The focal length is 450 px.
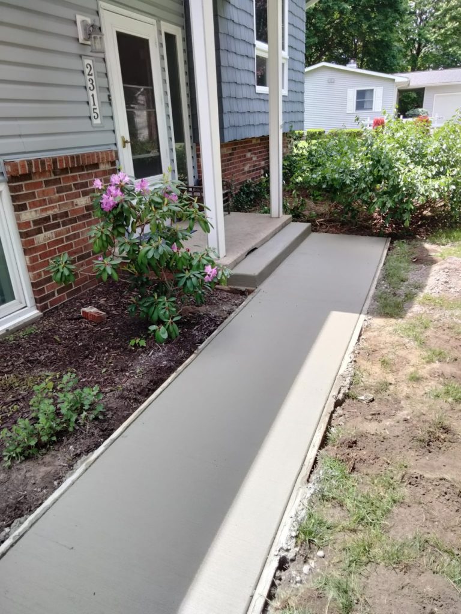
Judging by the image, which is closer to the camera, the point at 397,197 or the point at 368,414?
the point at 368,414

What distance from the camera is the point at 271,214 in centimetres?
623

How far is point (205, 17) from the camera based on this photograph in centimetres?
356

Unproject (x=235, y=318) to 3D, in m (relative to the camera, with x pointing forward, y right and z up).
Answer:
(3.69, 0.04, -0.09)

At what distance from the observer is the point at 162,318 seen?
3100 millimetres

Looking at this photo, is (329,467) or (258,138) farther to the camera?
(258,138)

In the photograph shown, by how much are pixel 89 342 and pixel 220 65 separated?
4.42 m

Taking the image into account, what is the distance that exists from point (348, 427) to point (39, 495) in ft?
5.09

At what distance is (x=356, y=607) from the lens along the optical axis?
4.94ft

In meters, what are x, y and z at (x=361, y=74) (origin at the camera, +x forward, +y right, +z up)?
(23.45, 6.88, 12.26)

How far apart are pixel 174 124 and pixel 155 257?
3.45m

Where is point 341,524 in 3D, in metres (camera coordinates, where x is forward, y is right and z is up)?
(1.81, 0.45, -0.89)

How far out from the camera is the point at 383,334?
132 inches

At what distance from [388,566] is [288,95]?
858 centimetres

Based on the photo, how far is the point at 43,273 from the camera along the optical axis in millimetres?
3594

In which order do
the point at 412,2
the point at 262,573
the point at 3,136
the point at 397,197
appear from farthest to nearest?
the point at 412,2 > the point at 397,197 > the point at 3,136 > the point at 262,573

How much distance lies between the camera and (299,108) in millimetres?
9438

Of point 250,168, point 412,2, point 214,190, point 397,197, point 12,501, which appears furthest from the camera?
point 412,2

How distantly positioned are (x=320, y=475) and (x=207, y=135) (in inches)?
118

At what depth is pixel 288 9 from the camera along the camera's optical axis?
26.4 ft

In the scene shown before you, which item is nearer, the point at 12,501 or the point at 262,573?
the point at 262,573

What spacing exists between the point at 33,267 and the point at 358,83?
2490 centimetres

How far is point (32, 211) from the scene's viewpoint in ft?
11.3
